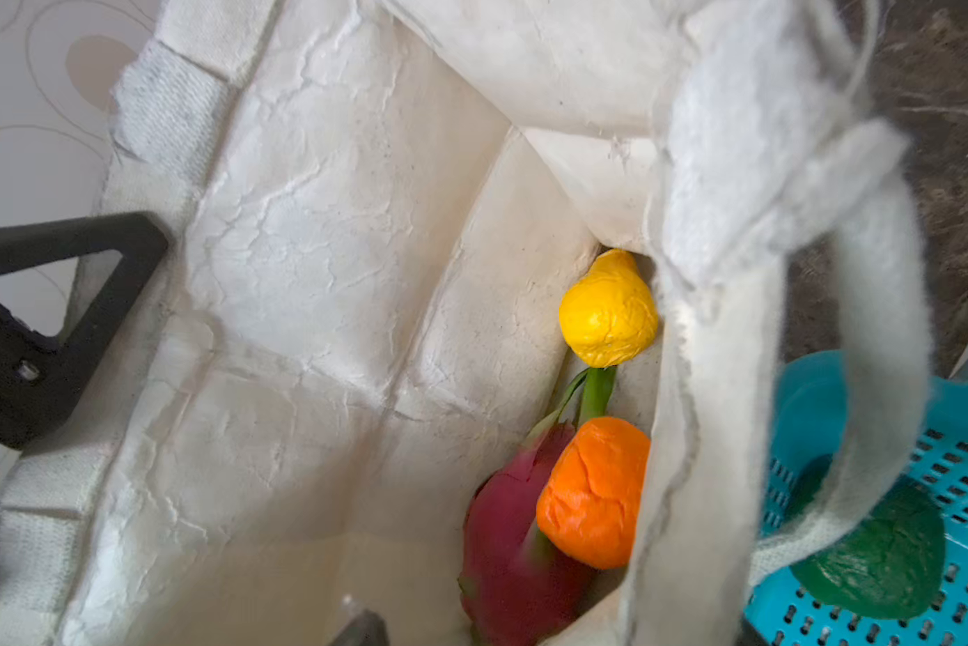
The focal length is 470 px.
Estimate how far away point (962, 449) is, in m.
0.187
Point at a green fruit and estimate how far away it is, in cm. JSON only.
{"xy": [875, 575], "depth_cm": 20.2}
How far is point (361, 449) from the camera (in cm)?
27.8
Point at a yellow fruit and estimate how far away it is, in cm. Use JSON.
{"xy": [606, 313], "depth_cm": 29.3}
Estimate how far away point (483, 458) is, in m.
0.327
